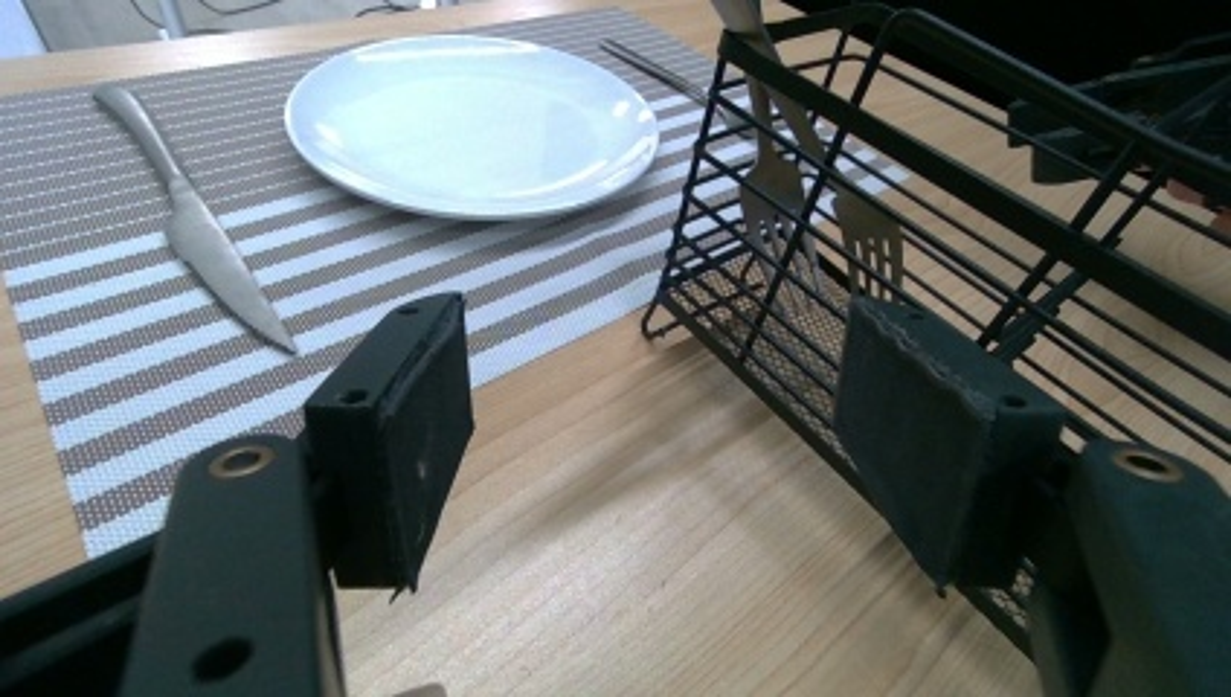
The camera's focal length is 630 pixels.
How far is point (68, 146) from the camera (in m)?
0.306
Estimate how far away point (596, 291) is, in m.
0.285
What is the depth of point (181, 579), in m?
0.053
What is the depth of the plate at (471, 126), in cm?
33.4
